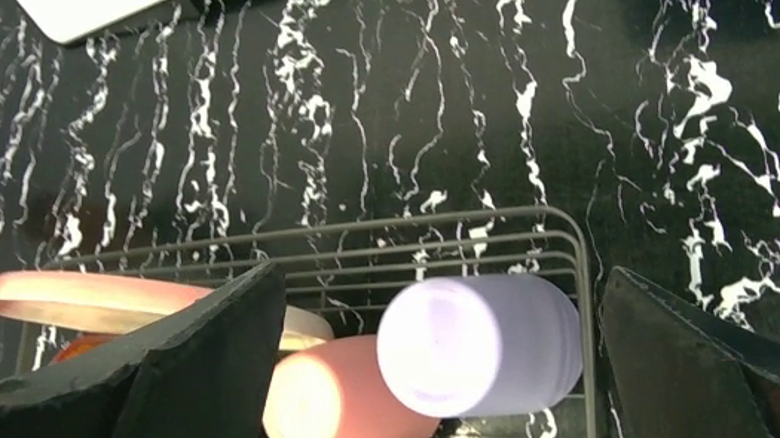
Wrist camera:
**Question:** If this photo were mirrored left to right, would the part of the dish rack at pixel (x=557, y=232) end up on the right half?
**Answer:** no

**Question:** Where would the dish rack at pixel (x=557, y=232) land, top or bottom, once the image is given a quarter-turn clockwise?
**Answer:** bottom

